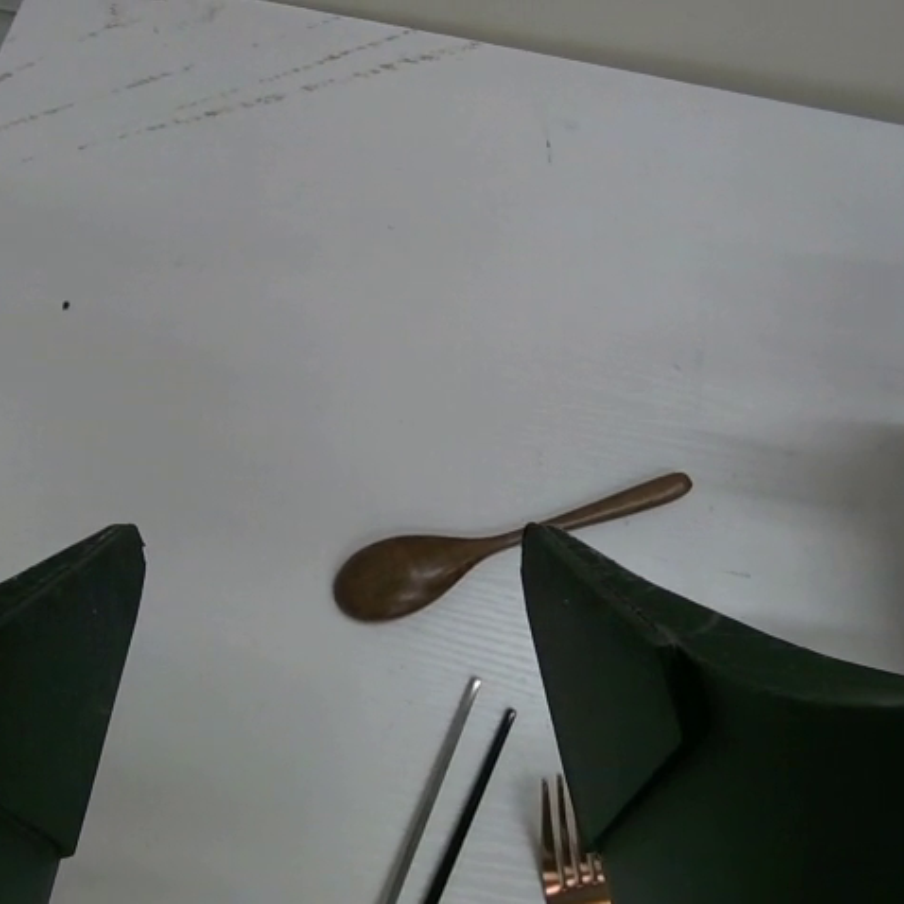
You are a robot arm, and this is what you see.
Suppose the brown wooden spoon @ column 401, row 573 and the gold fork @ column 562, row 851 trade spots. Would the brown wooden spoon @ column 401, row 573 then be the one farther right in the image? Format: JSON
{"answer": "yes"}
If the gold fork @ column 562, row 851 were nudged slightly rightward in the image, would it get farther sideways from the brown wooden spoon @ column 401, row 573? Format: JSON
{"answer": "yes"}
